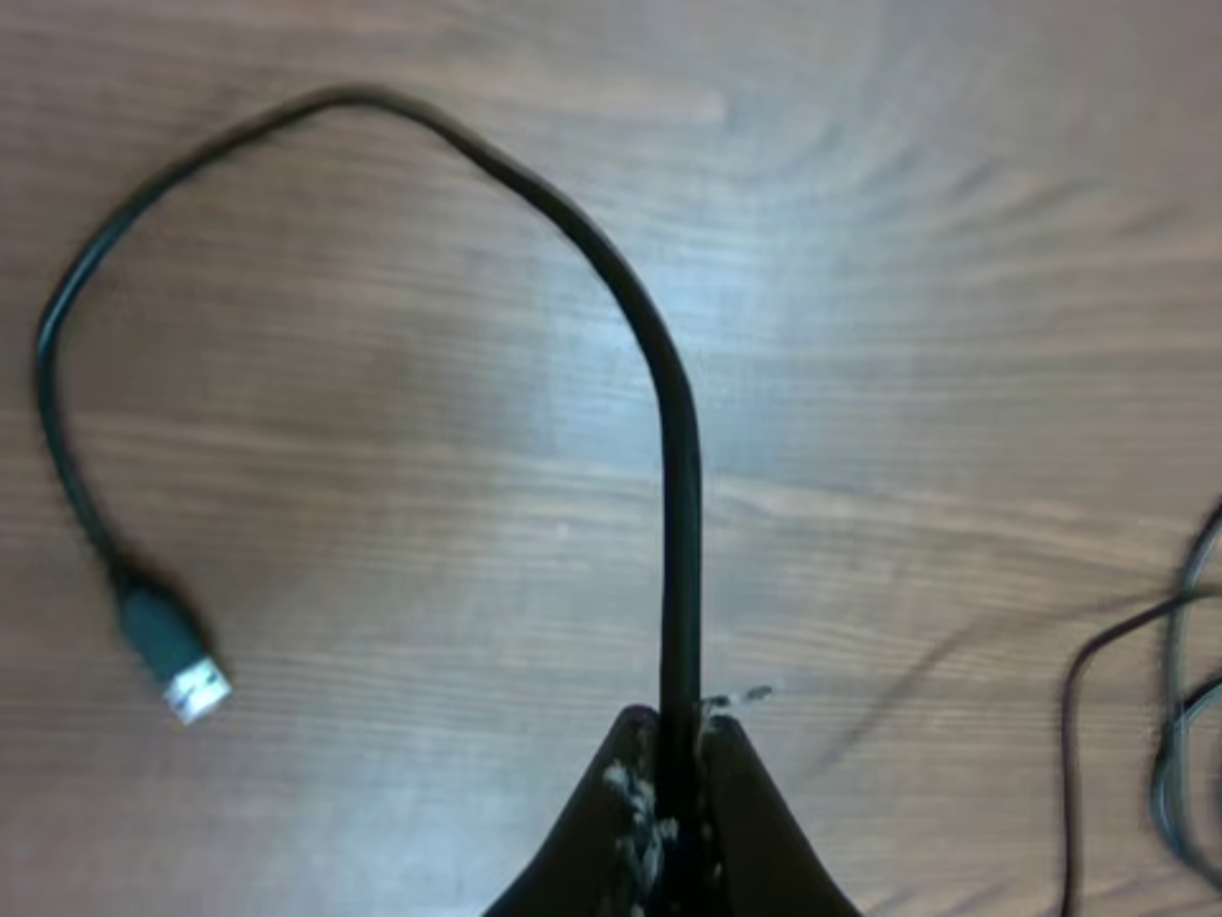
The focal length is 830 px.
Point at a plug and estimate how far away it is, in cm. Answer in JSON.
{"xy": [166, 640], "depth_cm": 24.1}
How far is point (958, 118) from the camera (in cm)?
28.1
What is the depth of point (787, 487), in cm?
28.9
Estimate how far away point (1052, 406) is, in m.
0.312
